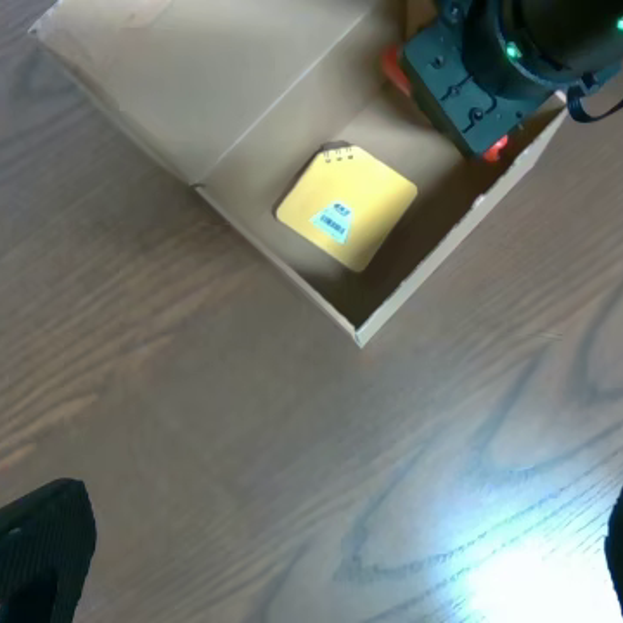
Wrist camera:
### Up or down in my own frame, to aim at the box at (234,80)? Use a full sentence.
To aim directly at the box, the end effector must shift, in its own camera frame, up.

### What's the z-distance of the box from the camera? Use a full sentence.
Relative to the camera, the box sits at a depth of 355 millimetres.

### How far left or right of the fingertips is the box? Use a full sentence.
To be in line with the box, the fingertips should slide 70 millimetres left.

